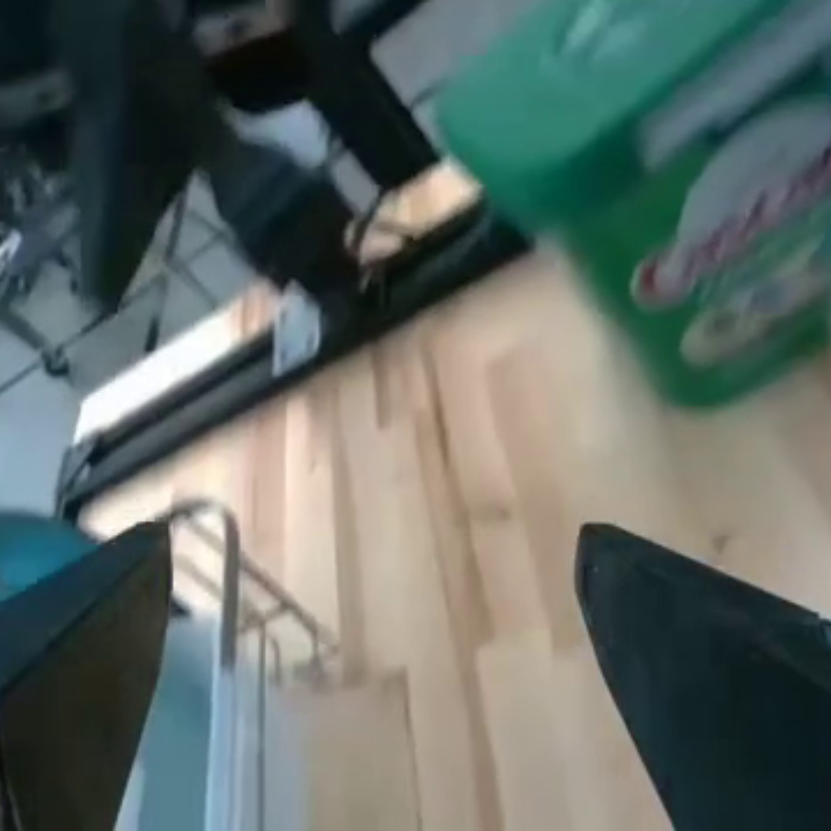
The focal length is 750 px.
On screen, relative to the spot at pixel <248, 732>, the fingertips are higher.
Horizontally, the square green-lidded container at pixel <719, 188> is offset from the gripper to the right.
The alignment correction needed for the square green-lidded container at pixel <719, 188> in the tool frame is 15 cm to the right and 4 cm up.
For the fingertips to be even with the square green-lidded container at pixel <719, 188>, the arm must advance 22 cm.
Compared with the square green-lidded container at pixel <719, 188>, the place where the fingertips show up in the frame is lower.
